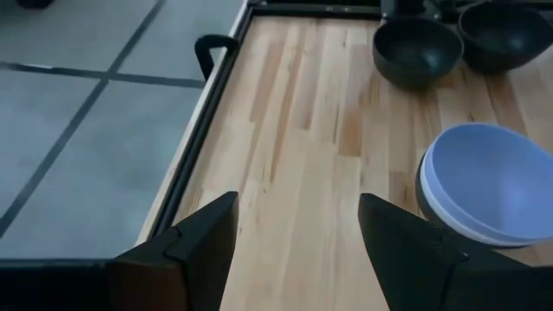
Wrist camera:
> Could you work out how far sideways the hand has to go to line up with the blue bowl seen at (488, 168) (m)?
0.276 m right
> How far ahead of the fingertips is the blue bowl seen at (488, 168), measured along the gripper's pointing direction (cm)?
~25.5 cm
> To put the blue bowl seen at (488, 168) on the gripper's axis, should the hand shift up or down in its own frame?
down
